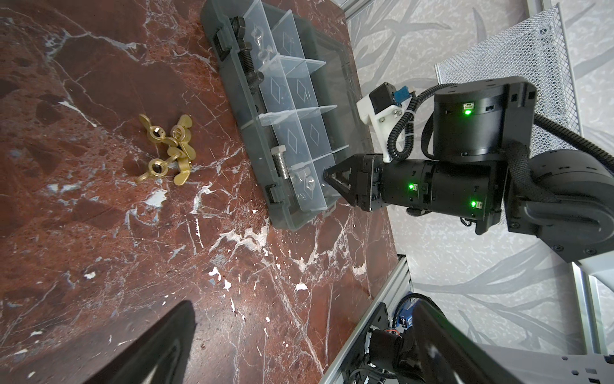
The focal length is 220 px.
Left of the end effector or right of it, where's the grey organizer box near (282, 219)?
left

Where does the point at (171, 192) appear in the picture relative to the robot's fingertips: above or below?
above

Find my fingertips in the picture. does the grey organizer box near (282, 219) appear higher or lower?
higher

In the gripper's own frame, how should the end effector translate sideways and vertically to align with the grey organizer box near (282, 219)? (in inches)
left 1.1 in, then down 3.2 in

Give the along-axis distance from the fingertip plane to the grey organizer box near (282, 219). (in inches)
about 7.5 in

